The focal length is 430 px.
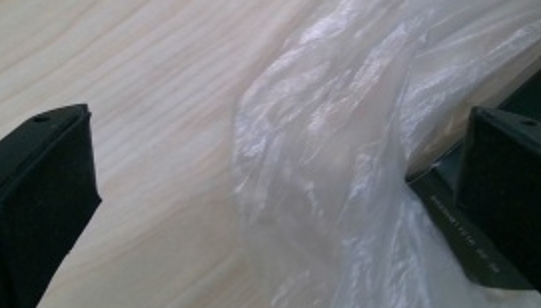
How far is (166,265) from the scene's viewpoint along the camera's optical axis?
7.45 inches

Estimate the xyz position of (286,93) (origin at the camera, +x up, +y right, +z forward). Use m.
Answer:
(0.029, 0.007, 0.208)

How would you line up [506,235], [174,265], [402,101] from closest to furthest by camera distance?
1. [506,235]
2. [174,265]
3. [402,101]

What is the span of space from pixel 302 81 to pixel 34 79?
0.130m

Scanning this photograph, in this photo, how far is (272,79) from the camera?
0.686ft

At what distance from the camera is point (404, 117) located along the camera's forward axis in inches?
8.21

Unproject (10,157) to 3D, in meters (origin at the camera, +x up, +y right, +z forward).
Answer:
(-0.001, -0.046, 0.074)

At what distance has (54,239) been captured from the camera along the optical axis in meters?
0.082

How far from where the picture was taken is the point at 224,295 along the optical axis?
18.8cm

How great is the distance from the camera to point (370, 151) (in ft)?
0.671

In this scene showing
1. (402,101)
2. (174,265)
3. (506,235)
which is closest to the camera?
(506,235)

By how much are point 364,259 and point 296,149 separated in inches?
2.23

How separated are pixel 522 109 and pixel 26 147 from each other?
16.1cm

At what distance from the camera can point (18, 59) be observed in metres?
0.203

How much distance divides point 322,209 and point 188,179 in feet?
0.203

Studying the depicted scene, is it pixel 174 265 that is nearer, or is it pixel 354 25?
pixel 174 265

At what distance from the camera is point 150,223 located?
7.57 inches

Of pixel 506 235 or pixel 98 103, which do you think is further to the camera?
pixel 98 103

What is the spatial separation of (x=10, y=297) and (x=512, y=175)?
9.4 cm

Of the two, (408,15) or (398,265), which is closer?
(398,265)

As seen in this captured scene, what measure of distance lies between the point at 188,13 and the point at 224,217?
0.338 feet

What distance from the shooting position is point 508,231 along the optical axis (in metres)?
0.092

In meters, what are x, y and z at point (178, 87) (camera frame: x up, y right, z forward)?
(0.032, -0.044, 0.205)
